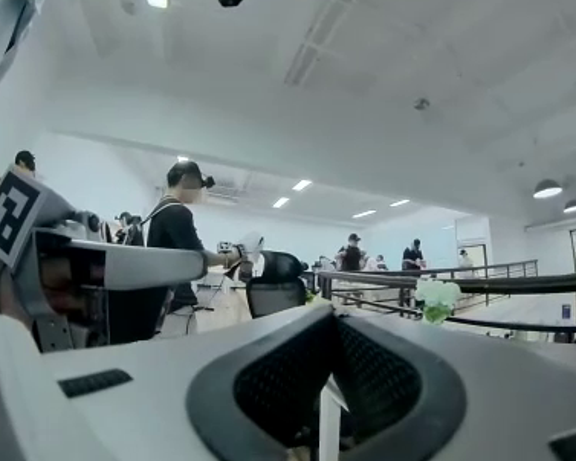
The surface at (292, 25) is at a depth of six feet.
As for the surface at (361, 101) and the surface at (142, 46), the farther away is the surface at (361, 101).
For the surface at (431, 81) versus the surface at (303, 238), the deeper object is the surface at (303, 238).
